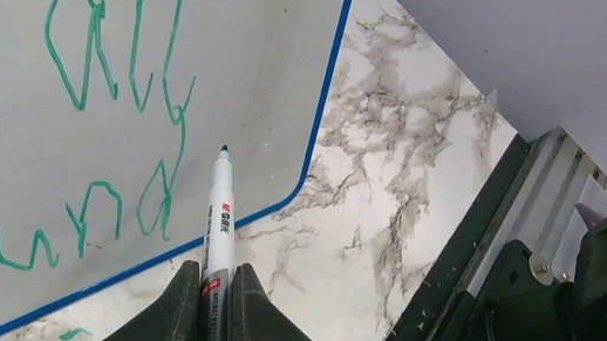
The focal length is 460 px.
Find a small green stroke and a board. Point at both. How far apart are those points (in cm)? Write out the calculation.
Small green stroke: pixel (97, 7), depth ≈ 16.3 cm
Board: pixel (61, 80), depth ≈ 17.0 cm
Difference across the image ≈ 2.9 cm
Depth difference = 17.0 - 16.3 = 0.7 cm
Total distance = √(difference across the image² + depth difference²) = √(2.9² + 0.7²) = 3.0 cm
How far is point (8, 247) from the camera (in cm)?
19.8
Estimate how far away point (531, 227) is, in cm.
44.6
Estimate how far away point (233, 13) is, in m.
0.202
